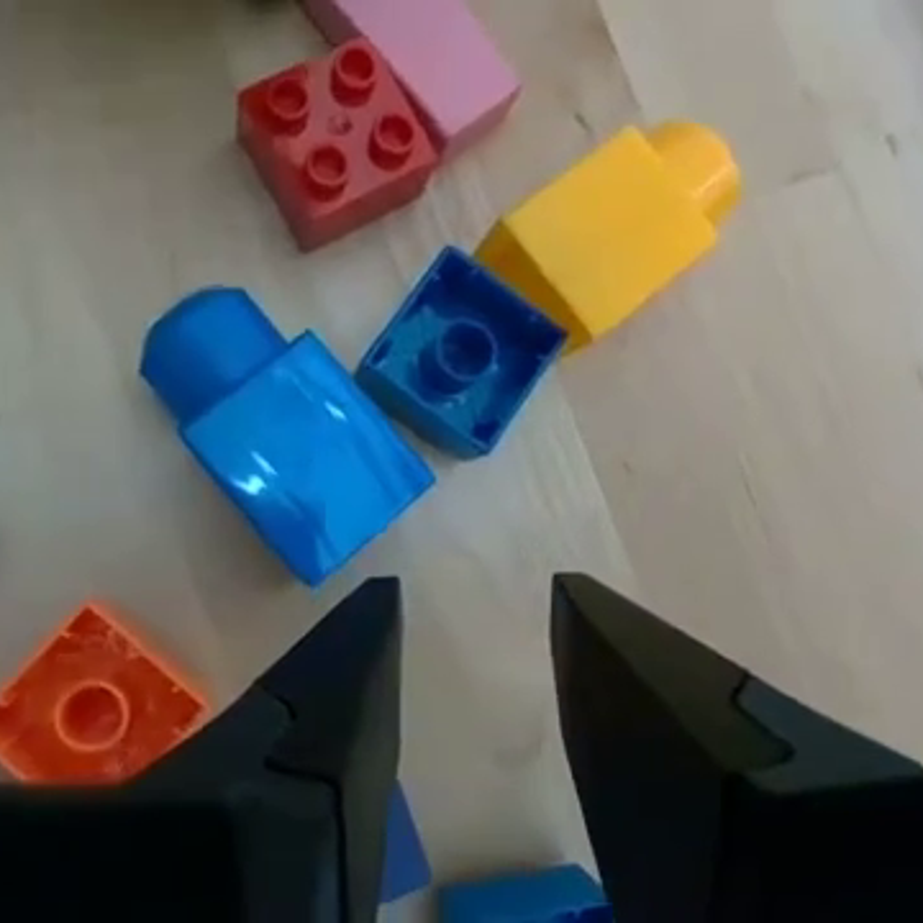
<question>Test: the small red studded brick at pixel (332, 137) width greater than 0.59 in?</question>
<answer>Yes</answer>
<question>Checking: how far is the pink bar at pixel (452, 67) from the small blue square brick at pixel (465, 349) in inches?</question>
<answer>2.5 in</answer>
